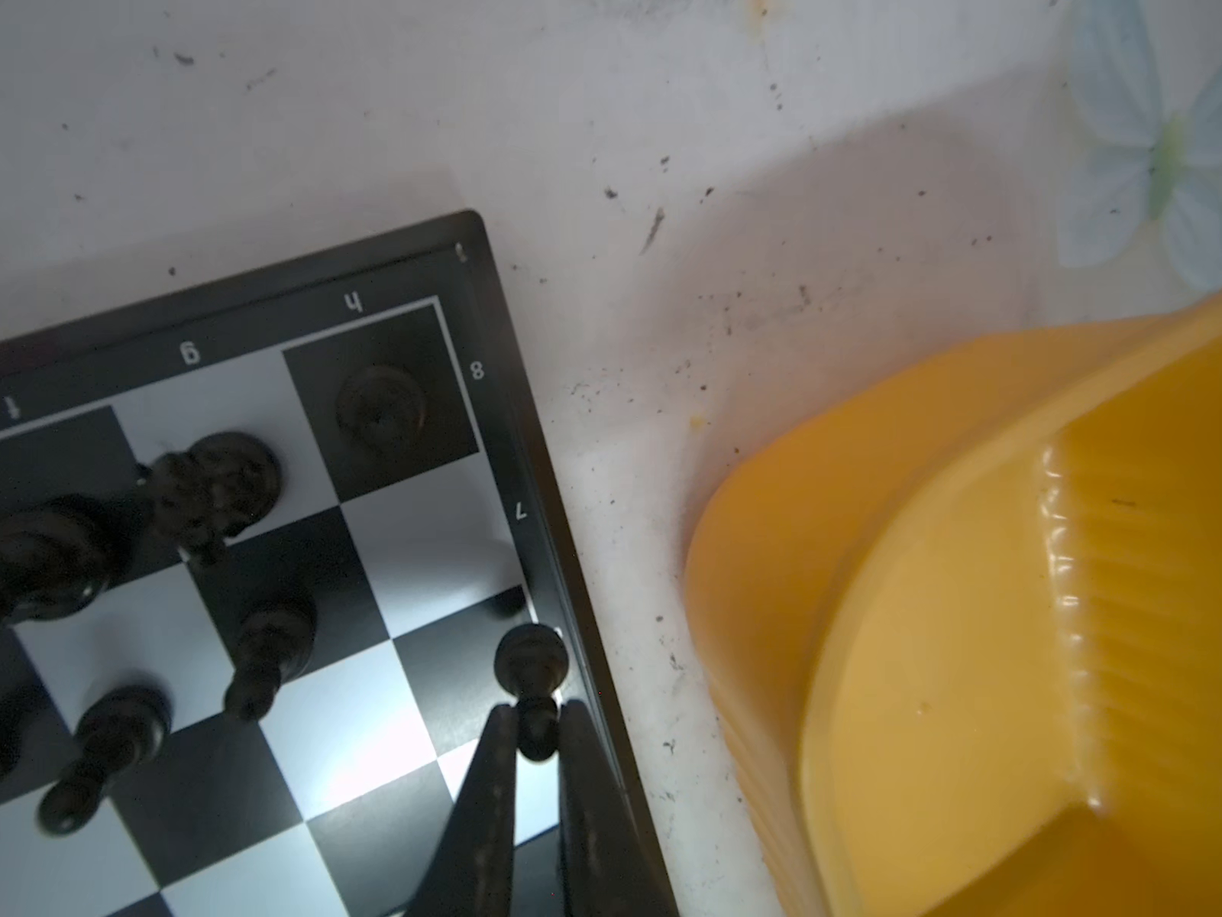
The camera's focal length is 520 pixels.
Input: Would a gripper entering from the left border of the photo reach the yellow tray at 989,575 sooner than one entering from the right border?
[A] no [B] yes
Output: A
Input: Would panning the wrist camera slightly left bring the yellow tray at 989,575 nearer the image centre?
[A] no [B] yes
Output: A
